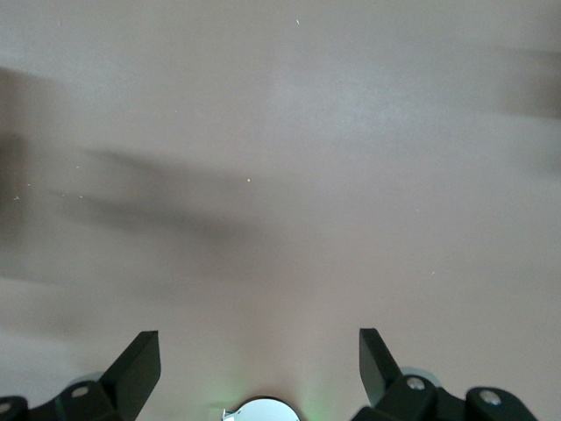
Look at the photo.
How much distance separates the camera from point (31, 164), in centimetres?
61
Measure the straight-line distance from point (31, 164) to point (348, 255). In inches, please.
24
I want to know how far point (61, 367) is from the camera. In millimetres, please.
714
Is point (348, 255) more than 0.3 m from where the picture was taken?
Yep
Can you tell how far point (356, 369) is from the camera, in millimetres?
694
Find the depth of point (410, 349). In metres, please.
0.68
